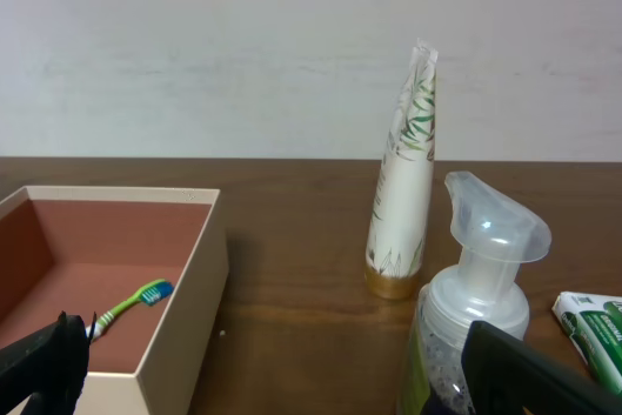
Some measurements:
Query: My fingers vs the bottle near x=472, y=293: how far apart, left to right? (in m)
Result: 0.08m right
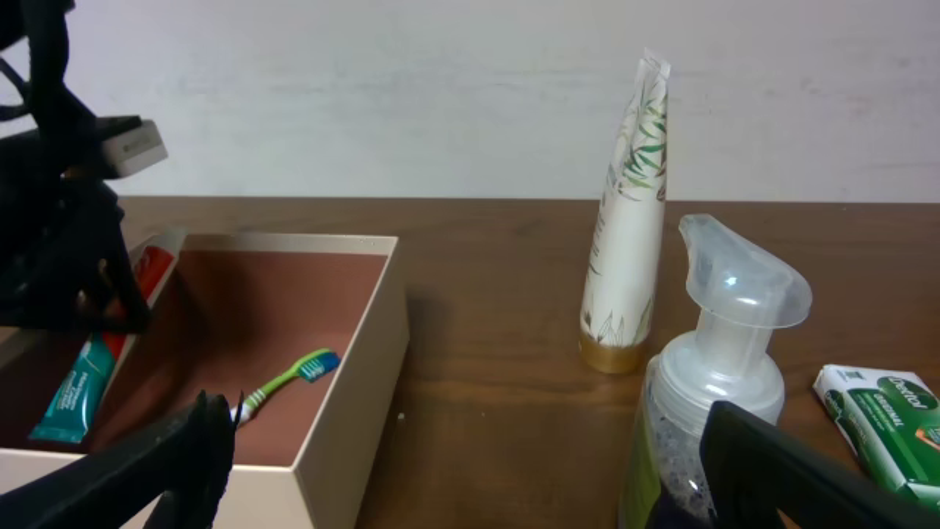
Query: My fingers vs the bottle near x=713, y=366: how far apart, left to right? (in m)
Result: 0.08m right
